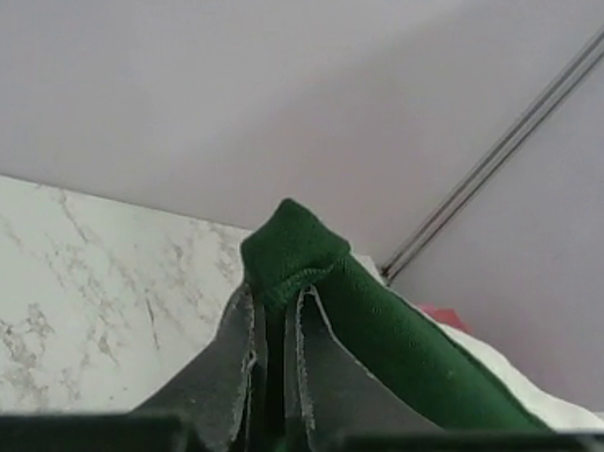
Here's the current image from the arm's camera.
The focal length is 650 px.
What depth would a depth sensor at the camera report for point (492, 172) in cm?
119
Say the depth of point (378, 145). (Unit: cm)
108
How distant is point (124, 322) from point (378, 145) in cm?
51
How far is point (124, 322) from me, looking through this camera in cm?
82
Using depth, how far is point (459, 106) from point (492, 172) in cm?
18
